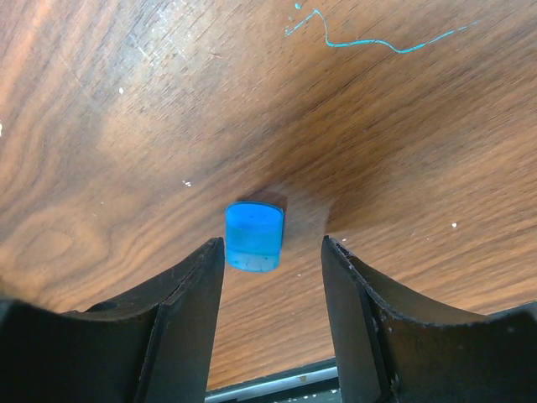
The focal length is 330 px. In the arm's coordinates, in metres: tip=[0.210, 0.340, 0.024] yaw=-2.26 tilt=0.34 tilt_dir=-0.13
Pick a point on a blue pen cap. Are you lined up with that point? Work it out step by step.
Blue pen cap: pixel (254, 224)
Where the gripper would land: (272, 244)
Gap right in the picture ~ -0.008 m
Gap up in the picture ~ 0.010 m
Picture right, in the arm's axes = (cos(yaw), sin(yaw)) = (cos(-2.26), sin(-2.26)) = (-0.636, -0.772)
Picture up, in the arm's axes = (-sin(yaw), cos(yaw)) = (0.772, -0.636)
Move = gap right * picture right + gap up * picture up = -0.008 * (-0.636, -0.772) + 0.010 * (0.772, -0.636) = (0.013, 0.000) m
Target = tip + move = (0.210, 0.340) + (0.013, 0.000) = (0.223, 0.340) m
Length of the move = sqrt(0.013**2 + 0.000**2) = 0.013 m
Lined up (within 0.02 m)? 0.013 < 0.02, so yes
